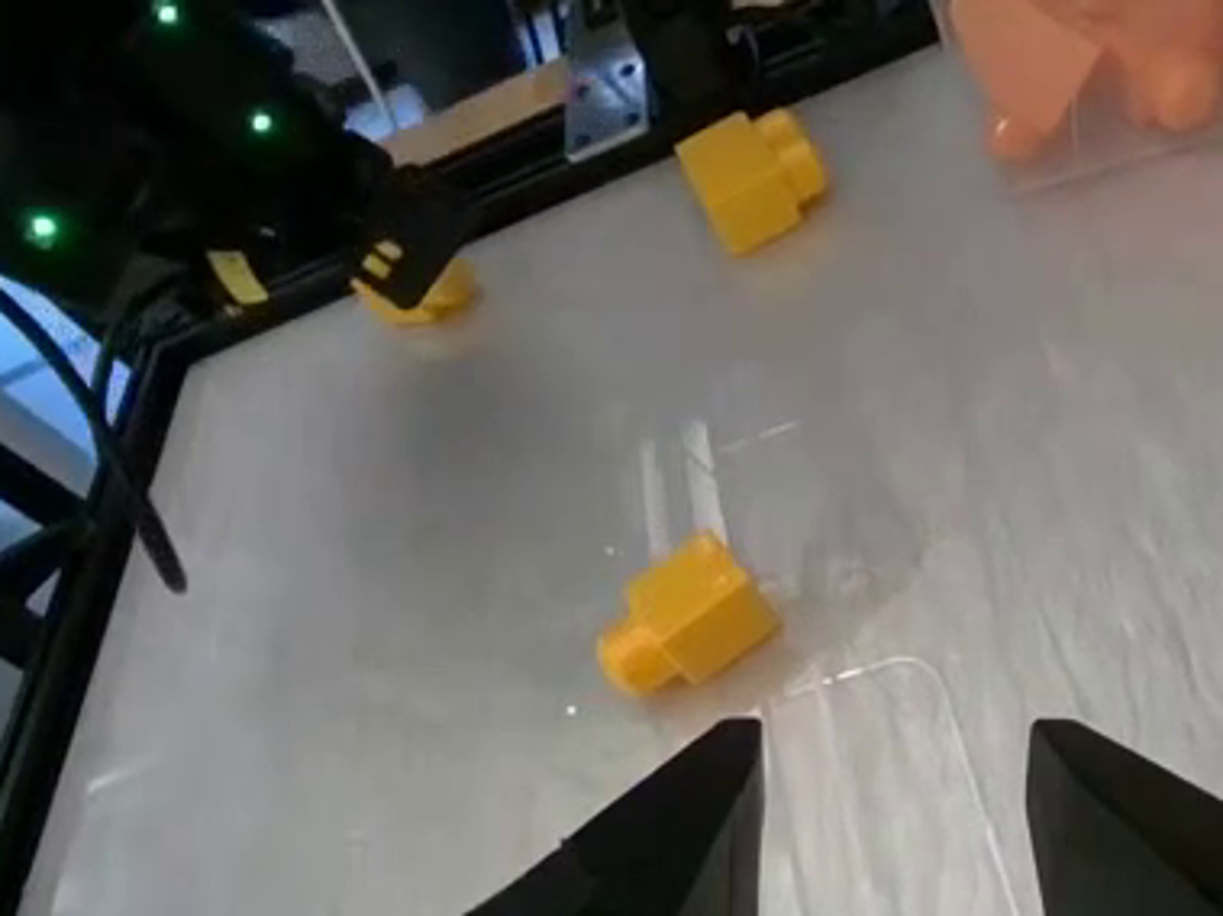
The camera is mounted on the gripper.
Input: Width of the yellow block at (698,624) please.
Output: ~0.056 m
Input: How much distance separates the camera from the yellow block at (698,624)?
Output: ~0.344 m
